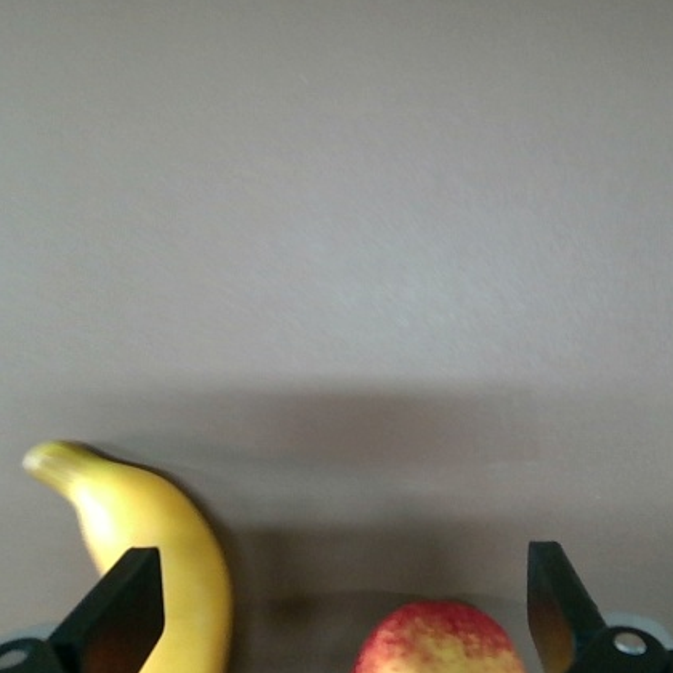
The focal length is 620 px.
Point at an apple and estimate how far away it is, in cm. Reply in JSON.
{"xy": [438, 649], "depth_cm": 21.0}
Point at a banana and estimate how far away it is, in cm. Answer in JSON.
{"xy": [128, 508], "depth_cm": 22.9}
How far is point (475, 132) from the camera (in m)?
0.255
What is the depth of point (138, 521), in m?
0.227
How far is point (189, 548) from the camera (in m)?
0.229
